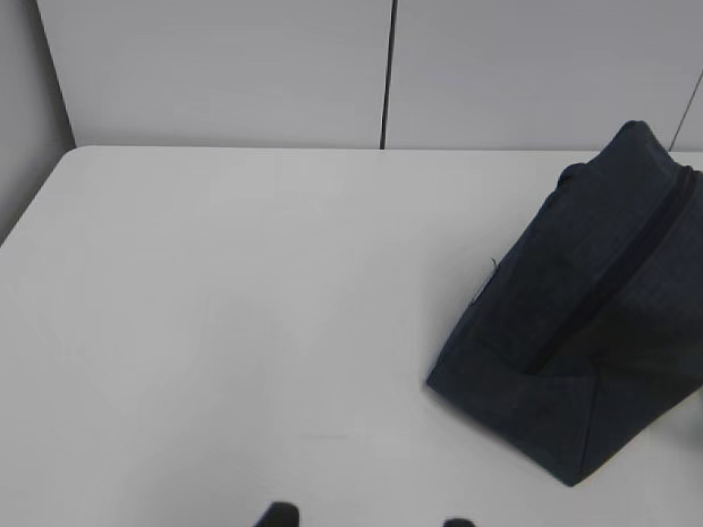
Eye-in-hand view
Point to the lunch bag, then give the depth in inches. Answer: (593, 322), 13.5 in
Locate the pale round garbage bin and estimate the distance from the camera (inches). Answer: I can't see the pale round garbage bin here.
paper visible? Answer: no
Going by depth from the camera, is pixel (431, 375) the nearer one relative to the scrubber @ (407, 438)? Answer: There isn't a scrubber in this view.
